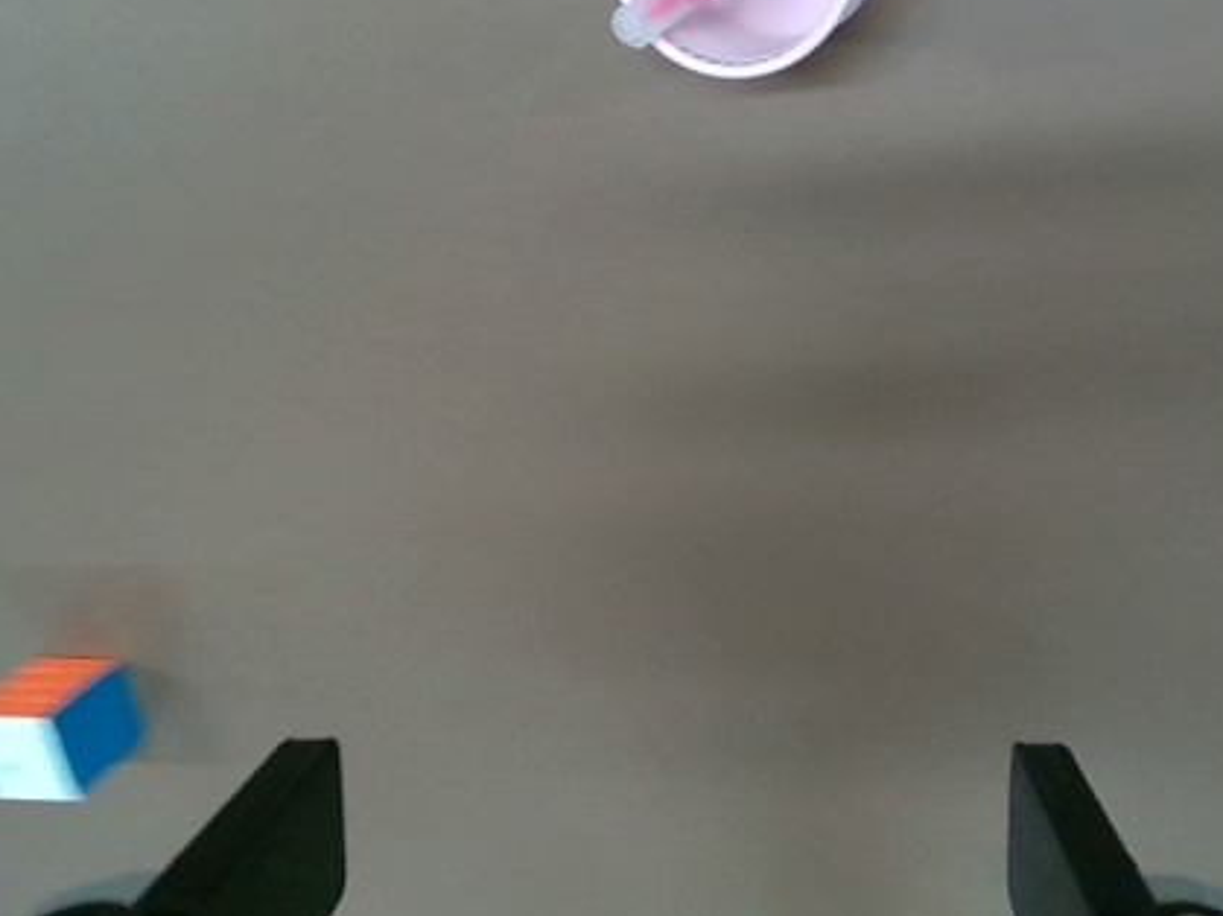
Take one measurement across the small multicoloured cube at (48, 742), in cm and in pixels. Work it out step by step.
True size ≈ 8.5 cm
Edges: (48, 657), (48, 800)
Apparent size = 800 - 657 = 143 px
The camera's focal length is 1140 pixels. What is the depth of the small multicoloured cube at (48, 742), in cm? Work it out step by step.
Distance = focal length · true size / apparent size = 1140 · 8.5 / 143 = 67.8 cm
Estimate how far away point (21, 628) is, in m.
0.704
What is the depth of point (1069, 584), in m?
0.555
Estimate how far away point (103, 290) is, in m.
0.605
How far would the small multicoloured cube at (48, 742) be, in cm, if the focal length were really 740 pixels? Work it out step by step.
Distance = focal length · true size / apparent size = 740 · 8.5 / 143 = 44.0 cm
